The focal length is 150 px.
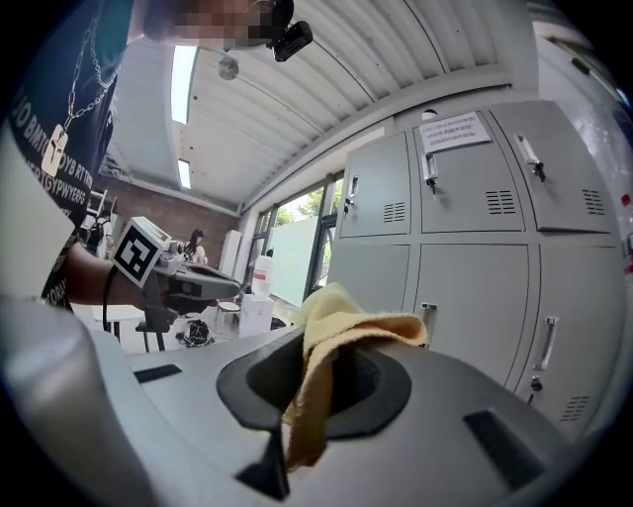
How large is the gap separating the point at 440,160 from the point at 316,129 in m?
1.748

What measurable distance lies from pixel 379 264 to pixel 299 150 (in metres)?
2.214

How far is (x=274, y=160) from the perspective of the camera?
2242 millimetres

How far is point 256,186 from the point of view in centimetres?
320.1

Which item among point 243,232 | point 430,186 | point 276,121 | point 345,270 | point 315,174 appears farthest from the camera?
point 243,232

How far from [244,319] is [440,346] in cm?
185.1

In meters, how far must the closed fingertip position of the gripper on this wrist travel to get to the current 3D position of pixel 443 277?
0.349

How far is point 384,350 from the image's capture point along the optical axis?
63mm

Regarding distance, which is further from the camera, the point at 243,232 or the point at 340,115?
the point at 243,232

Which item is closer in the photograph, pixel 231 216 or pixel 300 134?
pixel 300 134

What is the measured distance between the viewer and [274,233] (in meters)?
3.049

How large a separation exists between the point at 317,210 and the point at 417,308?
1940mm

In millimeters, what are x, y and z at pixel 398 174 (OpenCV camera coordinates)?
(266, -257, 435)

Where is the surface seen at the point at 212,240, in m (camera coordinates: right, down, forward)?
(-3.299, -0.348, 4.045)

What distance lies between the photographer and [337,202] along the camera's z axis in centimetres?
183.8

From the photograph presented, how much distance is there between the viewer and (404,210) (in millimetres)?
401

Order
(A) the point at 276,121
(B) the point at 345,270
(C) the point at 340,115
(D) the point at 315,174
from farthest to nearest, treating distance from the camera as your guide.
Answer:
(D) the point at 315,174 → (A) the point at 276,121 → (C) the point at 340,115 → (B) the point at 345,270

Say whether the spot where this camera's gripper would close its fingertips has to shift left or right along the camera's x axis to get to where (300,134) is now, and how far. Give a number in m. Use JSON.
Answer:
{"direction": "left", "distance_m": 0.236}

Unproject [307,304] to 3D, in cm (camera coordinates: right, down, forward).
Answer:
(-1.0, 4.5, 12.1)

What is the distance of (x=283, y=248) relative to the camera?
260.6cm

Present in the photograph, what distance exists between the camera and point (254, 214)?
385.2 cm

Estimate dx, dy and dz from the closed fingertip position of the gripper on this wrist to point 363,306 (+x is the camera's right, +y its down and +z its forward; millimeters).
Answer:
(141, 112, 316)

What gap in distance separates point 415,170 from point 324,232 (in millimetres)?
1447

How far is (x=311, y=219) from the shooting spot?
2153mm

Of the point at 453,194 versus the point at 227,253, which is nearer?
the point at 453,194

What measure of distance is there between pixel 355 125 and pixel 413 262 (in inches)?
61.39

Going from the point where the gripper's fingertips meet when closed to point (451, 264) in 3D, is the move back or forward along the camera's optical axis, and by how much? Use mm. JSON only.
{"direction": "forward", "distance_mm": 172}
